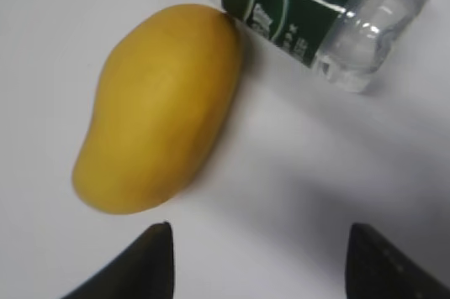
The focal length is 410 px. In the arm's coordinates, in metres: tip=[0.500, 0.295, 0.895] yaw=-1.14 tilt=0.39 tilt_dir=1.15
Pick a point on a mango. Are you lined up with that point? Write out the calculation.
Mango: pixel (169, 77)
Going straight down, the gripper lands at: (308, 190)
Gap right in the picture ≈ -0.057 m
Gap up in the picture ≈ 0.059 m
Picture right, in the arm's axes = (cos(yaw), sin(yaw)) = (cos(-1.14), sin(-1.14)) = (0.418, -0.909)
Picture up, in the arm's axes = (-sin(yaw), cos(yaw)) = (0.909, 0.418)
Move = gap right × picture right + gap up × picture up = -0.057 × (0.418, -0.909) + 0.059 × (0.909, 0.418) = (0.030, 0.076) m
Goal = tip + move = (0.500, 0.295) + (0.030, 0.076) = (0.530, 0.371) m
Length of the move = √(0.030² + 0.076²) = 0.082 m
Lined up (within 0.02 m)? 0.082 ≥ 0.02, so no
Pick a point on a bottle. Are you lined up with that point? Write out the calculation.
Bottle: pixel (336, 11)
Going straight down, the gripper lands at: (308, 190)
Gap right in the picture ≈ 0.016 m
Gap up in the picture ≈ 0.085 m
Picture right, in the arm's axes = (cos(yaw), sin(yaw)) = (cos(-1.14), sin(-1.14)) = (0.418, -0.909)
Picture up, in the arm's axes = (-sin(yaw), cos(yaw)) = (0.909, 0.418)
Move = gap right × picture right + gap up × picture up = 0.016 × (0.418, -0.909) + 0.085 × (0.909, 0.418) = (0.084, 0.021) m
Goal = tip + move = (0.500, 0.295) + (0.084, 0.021) = (0.584, 0.316) m
Length of the move = √(0.084² + 0.021²) = 0.087 m
Lined up (within 0.02 m)? 0.087 ≥ 0.02, so no
